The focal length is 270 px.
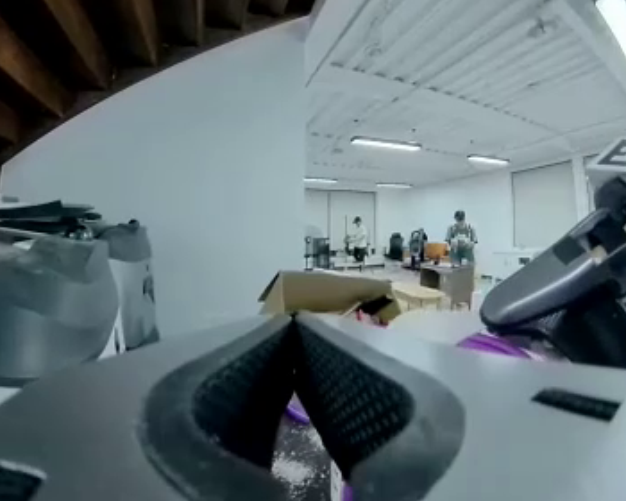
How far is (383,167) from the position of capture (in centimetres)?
466.7

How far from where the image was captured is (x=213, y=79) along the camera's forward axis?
4.021 feet

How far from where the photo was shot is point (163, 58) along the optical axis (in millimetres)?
1048

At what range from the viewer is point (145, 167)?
118.5cm

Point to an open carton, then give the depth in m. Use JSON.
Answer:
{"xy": [324, 290], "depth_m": 1.122}

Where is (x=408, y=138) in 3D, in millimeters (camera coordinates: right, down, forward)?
(1524, -1675, 3849)

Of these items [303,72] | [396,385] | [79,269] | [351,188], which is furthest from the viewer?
[351,188]

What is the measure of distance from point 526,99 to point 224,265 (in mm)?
3872

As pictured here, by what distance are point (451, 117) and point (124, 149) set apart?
3746mm

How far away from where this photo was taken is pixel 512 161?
14.241 ft

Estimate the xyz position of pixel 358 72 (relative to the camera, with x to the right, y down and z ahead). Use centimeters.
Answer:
(48.1, -169.4, 222.9)

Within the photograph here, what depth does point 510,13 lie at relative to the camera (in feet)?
4.126

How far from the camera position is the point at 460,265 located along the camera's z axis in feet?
13.231

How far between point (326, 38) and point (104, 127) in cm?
149.2

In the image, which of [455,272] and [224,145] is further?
[455,272]

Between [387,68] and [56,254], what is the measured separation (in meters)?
2.781

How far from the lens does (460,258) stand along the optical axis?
4176mm

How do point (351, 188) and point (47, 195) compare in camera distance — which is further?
point (351, 188)
